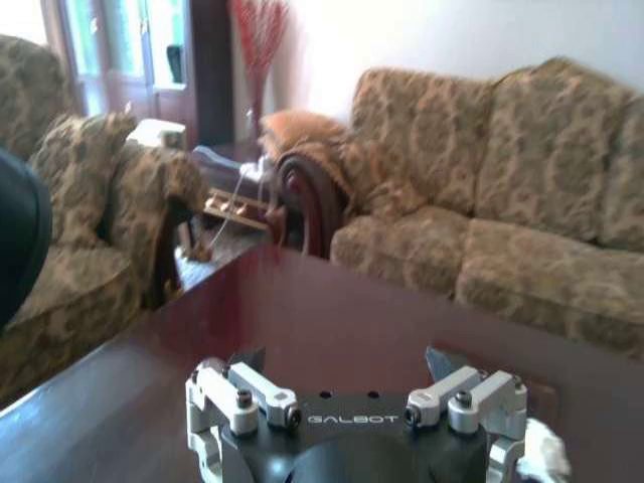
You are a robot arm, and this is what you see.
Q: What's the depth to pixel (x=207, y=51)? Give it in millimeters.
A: around 2468 mm
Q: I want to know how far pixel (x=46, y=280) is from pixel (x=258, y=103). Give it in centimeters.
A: around 173.9 cm
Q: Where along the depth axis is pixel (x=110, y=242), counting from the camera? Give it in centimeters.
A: around 125.4 cm
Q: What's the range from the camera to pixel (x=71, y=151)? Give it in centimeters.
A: around 122.3 cm
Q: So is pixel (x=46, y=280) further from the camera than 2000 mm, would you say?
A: nope
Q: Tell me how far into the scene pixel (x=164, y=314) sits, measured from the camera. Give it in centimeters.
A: around 80.6 cm
